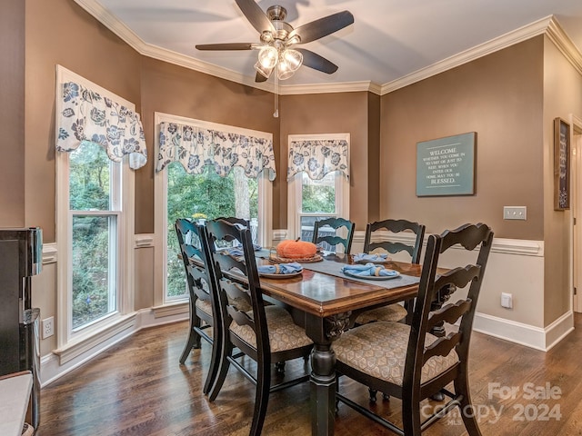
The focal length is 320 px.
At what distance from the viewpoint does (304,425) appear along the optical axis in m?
1.64

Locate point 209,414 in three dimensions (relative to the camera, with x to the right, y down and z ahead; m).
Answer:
(-0.44, 1.07, 1.72)

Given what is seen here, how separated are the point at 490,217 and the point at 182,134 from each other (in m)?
3.03

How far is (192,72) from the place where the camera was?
327cm

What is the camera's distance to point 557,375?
214cm

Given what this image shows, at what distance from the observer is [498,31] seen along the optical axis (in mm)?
2699

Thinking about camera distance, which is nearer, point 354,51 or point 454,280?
point 454,280

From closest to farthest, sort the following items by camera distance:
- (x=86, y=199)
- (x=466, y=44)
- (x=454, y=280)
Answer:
1. (x=454, y=280)
2. (x=86, y=199)
3. (x=466, y=44)

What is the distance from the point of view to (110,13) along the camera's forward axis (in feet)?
8.14

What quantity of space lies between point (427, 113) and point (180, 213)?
2.83 m

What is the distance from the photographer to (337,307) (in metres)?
1.22

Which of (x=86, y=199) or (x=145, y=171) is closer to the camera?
(x=86, y=199)

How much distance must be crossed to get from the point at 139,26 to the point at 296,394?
3.08m

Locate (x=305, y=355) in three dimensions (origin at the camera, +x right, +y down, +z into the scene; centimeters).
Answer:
(7, 69, 158)

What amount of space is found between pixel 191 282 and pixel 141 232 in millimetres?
1072

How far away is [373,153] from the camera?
12.6 feet

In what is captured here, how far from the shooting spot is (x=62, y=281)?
219 cm

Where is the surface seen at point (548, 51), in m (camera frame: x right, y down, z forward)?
(2.14, -1.39, 2.63)

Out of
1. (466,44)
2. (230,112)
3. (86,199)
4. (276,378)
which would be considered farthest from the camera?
(230,112)

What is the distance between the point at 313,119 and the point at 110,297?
2853mm

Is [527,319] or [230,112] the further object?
[230,112]

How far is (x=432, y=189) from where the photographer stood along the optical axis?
11.0 ft

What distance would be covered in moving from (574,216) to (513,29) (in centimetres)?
200
